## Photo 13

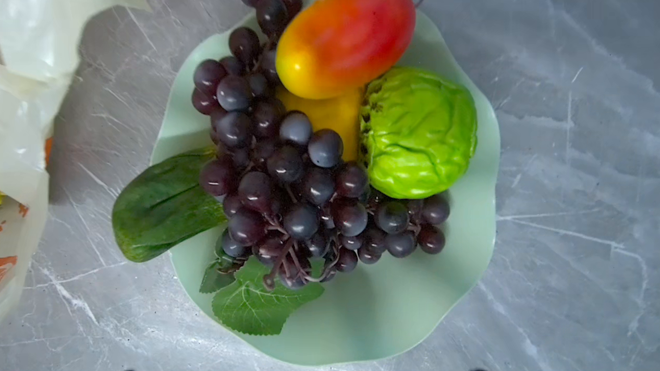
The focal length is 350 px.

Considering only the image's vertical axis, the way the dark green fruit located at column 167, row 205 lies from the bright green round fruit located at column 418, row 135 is down.
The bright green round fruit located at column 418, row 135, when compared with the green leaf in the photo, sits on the right.
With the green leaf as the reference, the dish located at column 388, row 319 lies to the right in the picture.
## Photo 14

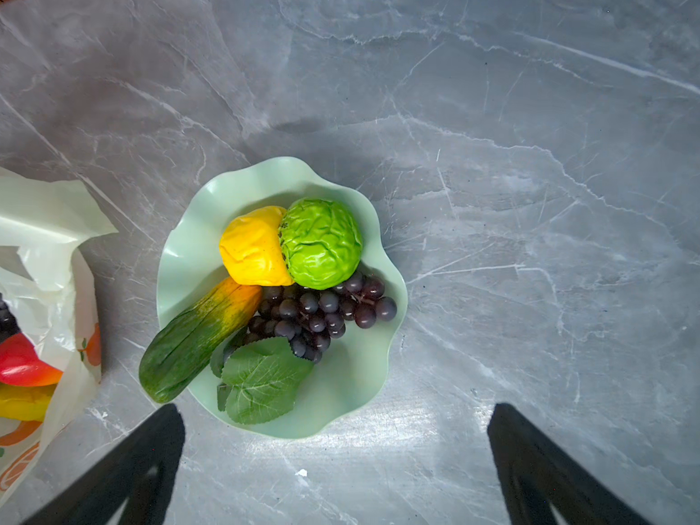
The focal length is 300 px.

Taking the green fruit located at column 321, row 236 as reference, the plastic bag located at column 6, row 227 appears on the left side in the photo.
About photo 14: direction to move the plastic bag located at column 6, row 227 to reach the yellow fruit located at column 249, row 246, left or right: right
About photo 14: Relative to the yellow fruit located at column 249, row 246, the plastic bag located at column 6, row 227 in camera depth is closer.
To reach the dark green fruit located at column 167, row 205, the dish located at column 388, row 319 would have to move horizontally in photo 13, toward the left.
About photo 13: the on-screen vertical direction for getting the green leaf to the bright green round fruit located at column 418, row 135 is up
